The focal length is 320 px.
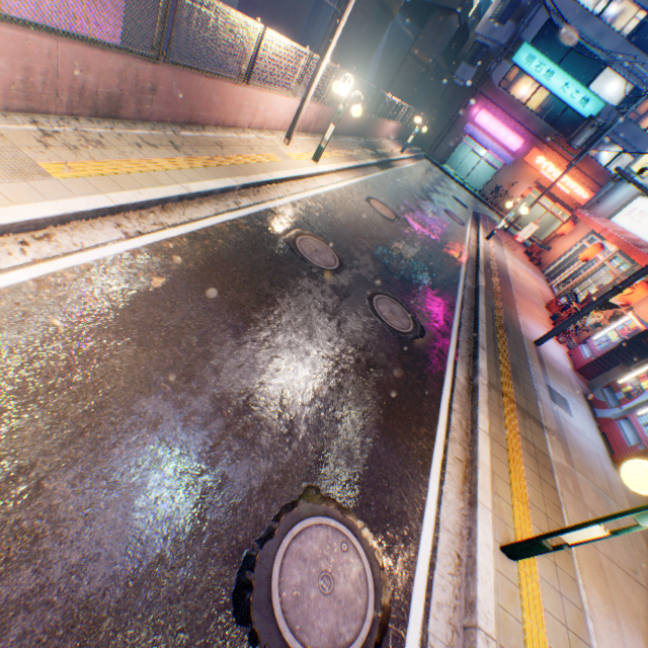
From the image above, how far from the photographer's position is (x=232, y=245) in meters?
5.51

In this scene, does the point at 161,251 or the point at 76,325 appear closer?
the point at 76,325

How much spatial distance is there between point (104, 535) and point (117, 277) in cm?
273

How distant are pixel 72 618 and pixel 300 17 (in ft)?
124

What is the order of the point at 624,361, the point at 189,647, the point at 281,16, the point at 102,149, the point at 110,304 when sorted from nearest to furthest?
1. the point at 189,647
2. the point at 110,304
3. the point at 102,149
4. the point at 624,361
5. the point at 281,16

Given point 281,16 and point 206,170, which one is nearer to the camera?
point 206,170

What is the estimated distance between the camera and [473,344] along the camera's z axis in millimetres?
7797

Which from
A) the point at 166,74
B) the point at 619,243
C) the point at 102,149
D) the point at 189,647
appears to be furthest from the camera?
the point at 619,243

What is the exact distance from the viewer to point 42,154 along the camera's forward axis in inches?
169

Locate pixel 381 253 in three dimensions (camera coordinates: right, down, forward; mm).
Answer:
(1545, -1900, 8750)

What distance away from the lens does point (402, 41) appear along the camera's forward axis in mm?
47062

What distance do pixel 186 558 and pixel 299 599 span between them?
101 centimetres

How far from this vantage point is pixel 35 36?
4148 mm

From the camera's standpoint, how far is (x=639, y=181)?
1652cm

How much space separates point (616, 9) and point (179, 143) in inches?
1332

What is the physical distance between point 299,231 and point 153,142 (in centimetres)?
313

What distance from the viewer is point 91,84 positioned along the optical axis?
5.02 meters

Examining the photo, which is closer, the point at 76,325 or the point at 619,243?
the point at 76,325

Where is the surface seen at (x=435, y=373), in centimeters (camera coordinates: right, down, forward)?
(214, 94, 619)

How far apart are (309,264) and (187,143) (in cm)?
359

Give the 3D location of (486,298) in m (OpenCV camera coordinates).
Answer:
(5.16, -0.82, 10.30)

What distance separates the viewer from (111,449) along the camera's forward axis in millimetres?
2734

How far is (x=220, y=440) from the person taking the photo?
10.6ft
